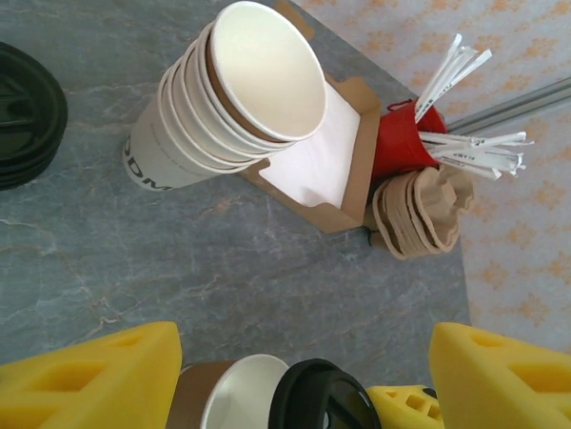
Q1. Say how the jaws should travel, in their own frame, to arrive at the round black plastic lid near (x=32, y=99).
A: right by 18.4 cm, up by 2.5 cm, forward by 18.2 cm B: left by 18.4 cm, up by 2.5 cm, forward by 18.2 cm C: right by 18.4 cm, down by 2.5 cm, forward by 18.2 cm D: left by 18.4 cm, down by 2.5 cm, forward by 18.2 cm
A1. B

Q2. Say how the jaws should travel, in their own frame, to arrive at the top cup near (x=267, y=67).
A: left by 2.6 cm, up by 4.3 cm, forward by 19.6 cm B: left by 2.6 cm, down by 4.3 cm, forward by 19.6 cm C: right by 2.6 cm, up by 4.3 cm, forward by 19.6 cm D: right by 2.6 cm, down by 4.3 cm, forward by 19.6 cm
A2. A

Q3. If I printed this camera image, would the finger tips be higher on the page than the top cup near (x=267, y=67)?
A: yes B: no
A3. B

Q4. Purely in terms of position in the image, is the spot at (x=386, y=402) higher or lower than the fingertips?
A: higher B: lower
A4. B

